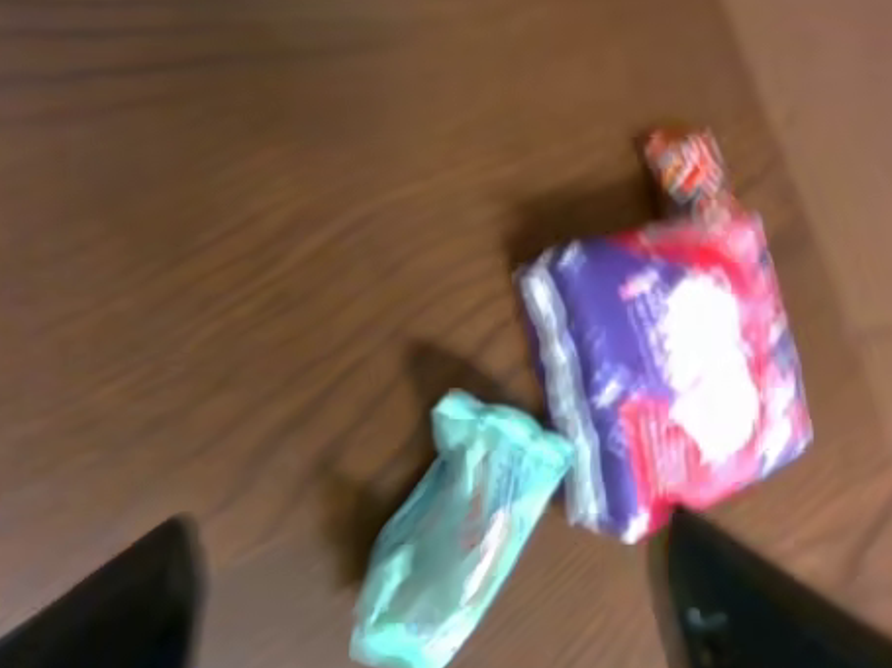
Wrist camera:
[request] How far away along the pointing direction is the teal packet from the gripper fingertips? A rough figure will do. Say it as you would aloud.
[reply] Thirteen centimetres.
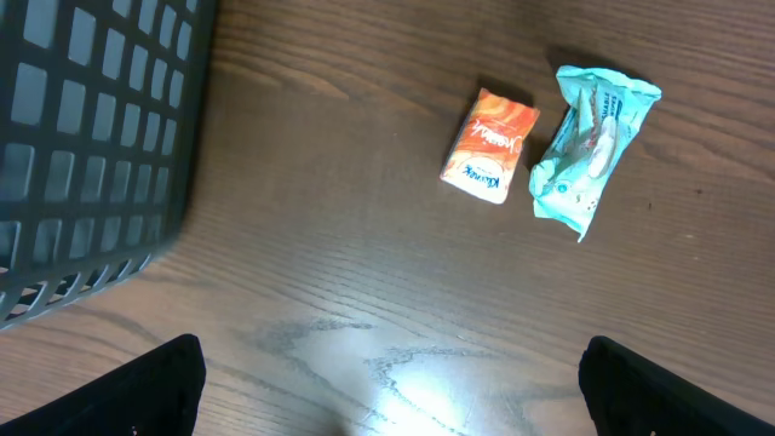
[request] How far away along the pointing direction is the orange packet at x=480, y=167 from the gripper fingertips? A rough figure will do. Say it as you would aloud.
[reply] Twenty centimetres.
